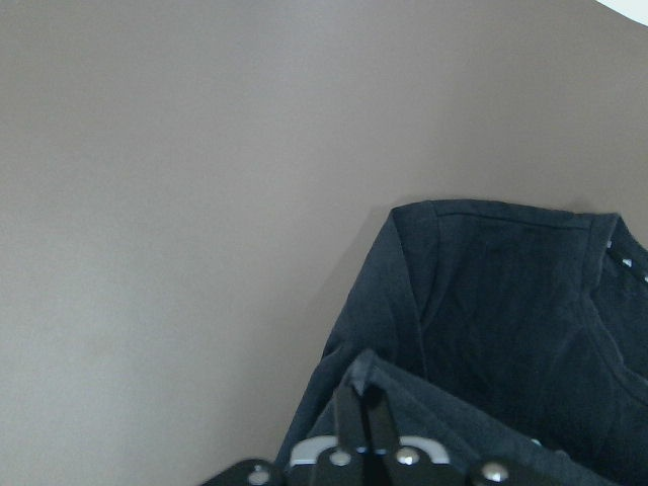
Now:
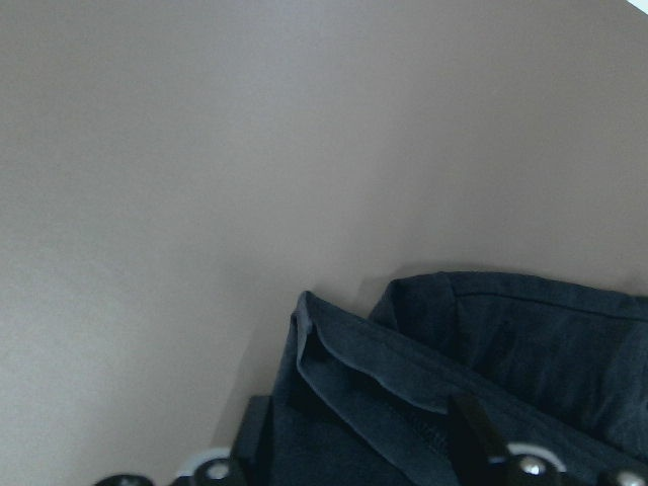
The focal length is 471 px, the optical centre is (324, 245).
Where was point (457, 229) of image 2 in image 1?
[438, 169]
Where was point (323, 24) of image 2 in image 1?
[333, 28]
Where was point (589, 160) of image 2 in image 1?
[539, 114]
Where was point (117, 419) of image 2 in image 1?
[219, 299]
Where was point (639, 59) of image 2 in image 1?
[581, 32]
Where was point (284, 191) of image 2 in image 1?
[313, 150]
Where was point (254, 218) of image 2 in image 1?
[294, 169]
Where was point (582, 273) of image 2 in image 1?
[534, 197]
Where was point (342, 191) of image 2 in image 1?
[354, 148]
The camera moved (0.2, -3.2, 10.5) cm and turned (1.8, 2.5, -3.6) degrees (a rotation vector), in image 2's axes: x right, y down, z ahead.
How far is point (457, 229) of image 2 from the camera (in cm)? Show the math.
In image 1: (438, 169)
Lens distortion: small
With the camera's turn undone = (438, 169) rotated by (-1.8, -2.5, 3.6) degrees = (420, 191)
Disparity in y = 191 − 229 = -38 px
Pixels from centre = 191 − 245 = -54 px
Depth = (focal length × move down − pixels from centre × move ahead) / disparity = (471 × (-3.2) − (-54) × 10.5) / (-38) = (-1507.2 − (-567)) / (-38) = -940.2 / (-38) = 24.7 cm
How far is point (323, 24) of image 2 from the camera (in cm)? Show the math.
In image 1: (333, 28)
Lens distortion: small
With the camera's turn undone = (333, 28) rotated by (-1.8, -2.5, 3.6) degrees = (325, 46)
Disparity in y = 46 − 24 = 22 px
Pixels from centre = 46 − 245 = -199 px
Depth = (focal length × move down − pixels from centre × move ahead) / disparity = (471 × (-3.2) − (-199) × 10.5) / 22 = (-1507.2 − (-2089.5)) / 22 = 582.3 / 22 = 26.5 cm
